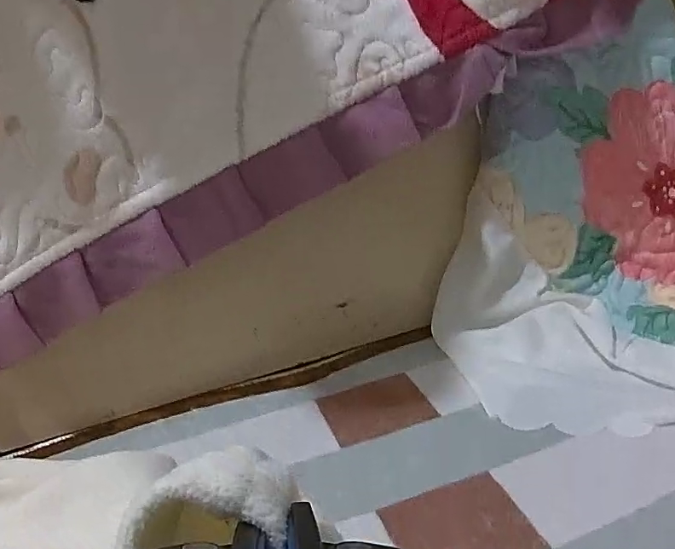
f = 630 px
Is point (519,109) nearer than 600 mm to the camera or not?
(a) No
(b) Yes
b
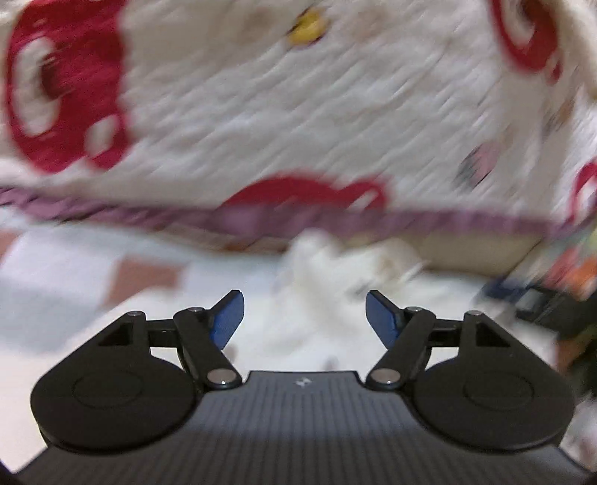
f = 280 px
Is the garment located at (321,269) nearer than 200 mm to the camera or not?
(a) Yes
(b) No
b
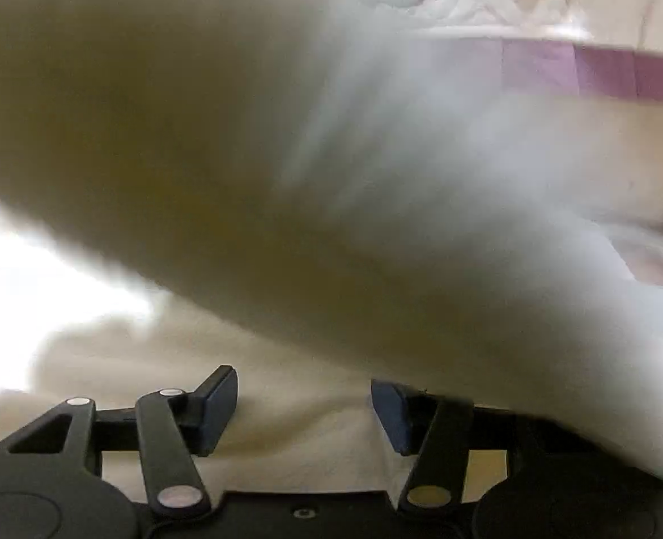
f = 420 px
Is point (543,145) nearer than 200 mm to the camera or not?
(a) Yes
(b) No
b
